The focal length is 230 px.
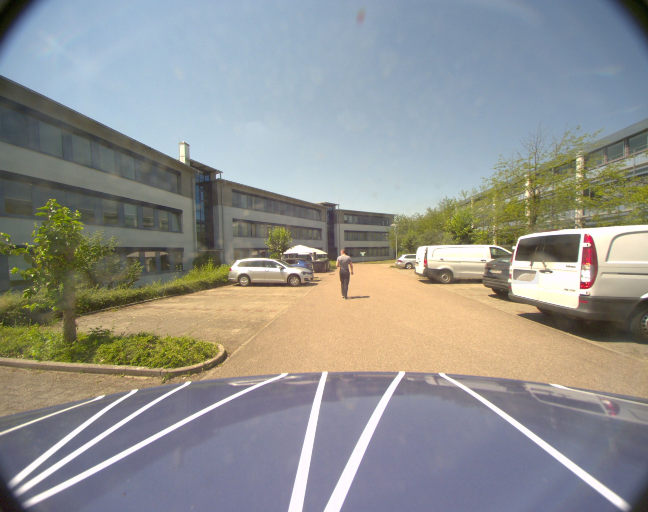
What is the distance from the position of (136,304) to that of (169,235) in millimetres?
12343

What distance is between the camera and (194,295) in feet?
32.7

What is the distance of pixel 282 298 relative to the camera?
9.15 metres

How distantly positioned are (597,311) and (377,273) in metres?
15.6

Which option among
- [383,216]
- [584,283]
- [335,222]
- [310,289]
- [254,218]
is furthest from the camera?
[383,216]

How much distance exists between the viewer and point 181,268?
19.4 metres

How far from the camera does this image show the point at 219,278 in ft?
40.0

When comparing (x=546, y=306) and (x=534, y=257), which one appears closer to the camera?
(x=546, y=306)

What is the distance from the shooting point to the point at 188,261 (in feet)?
65.5

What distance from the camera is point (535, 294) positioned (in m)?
4.51

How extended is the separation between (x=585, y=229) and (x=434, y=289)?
15.5 m

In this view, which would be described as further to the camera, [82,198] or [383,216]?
[383,216]

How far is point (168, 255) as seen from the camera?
721 inches

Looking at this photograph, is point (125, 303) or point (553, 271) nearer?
point (553, 271)

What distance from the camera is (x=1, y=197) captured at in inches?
385

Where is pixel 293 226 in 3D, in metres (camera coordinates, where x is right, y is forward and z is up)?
(-4.59, 32.74, 4.63)

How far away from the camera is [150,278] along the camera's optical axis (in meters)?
16.3

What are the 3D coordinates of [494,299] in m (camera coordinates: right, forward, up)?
(5.82, 7.81, -1.39)

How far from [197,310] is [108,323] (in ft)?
6.76

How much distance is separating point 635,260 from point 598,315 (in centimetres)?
99

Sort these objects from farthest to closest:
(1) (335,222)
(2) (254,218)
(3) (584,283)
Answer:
(1) (335,222), (2) (254,218), (3) (584,283)

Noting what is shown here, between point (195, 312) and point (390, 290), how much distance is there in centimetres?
765

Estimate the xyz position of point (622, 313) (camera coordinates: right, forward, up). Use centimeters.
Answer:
(451, 345, -82)
